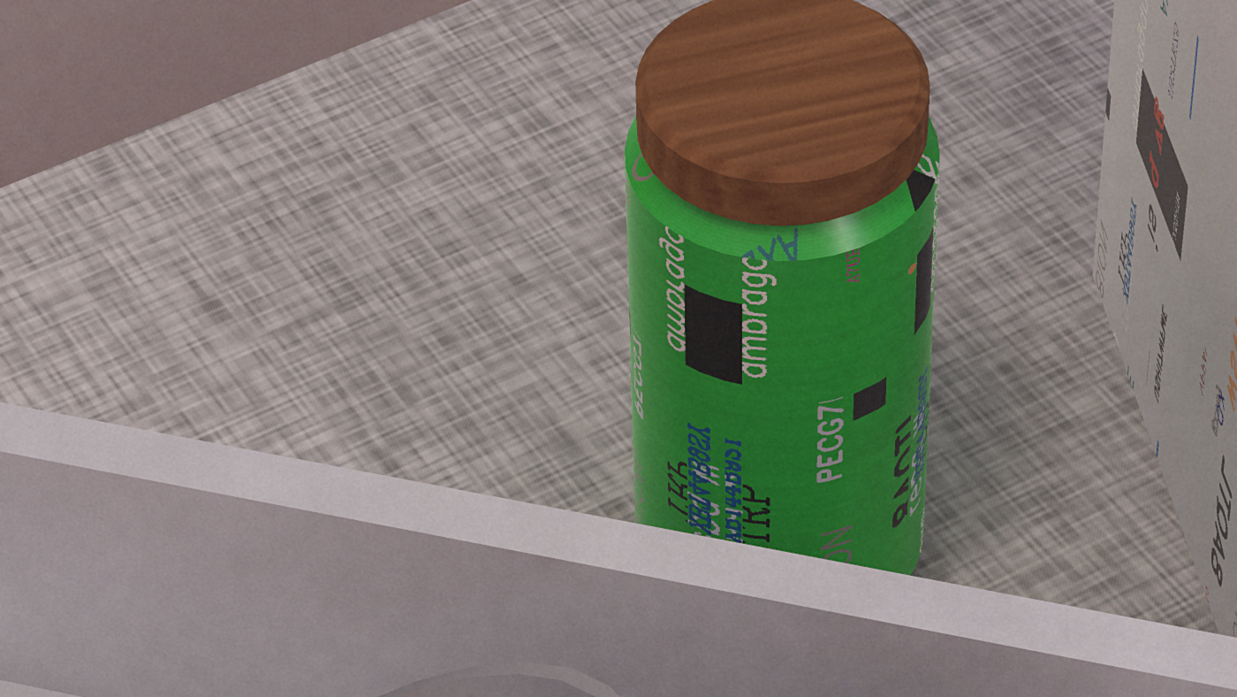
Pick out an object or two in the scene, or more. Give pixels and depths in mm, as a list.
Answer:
- jar (783, 279): 813 mm

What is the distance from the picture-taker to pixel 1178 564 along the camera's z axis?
0.906 meters

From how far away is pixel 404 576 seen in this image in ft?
2.711

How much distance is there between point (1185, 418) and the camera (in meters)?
0.896

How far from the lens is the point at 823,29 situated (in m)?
0.827

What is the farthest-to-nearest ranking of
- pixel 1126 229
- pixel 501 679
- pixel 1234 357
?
pixel 1126 229, pixel 1234 357, pixel 501 679

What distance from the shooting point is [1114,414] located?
3.080 ft

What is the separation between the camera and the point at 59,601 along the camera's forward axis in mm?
862

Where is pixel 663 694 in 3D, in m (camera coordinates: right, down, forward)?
(0.009, 0.068, 0.830)

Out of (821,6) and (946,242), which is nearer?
(821,6)

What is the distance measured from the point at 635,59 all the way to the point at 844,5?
0.200 metres

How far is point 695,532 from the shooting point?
872mm

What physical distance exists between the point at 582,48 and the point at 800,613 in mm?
264

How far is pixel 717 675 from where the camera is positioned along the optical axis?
821 millimetres

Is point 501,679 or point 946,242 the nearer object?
point 501,679

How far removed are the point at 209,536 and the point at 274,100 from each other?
210 mm

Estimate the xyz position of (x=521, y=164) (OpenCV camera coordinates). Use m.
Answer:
(-0.023, -0.044, 1.002)

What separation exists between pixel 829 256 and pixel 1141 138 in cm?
12.1
